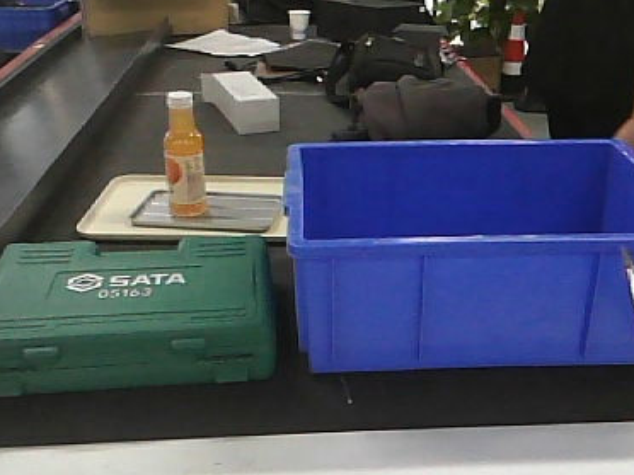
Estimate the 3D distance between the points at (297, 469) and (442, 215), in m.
0.50
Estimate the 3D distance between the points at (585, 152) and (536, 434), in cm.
46.0
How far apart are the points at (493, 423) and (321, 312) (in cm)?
23.3
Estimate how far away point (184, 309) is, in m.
0.96
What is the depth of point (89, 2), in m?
2.63
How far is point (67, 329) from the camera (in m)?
0.92
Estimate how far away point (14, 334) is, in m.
0.93
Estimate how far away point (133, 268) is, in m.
1.05
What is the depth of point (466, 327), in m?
0.95
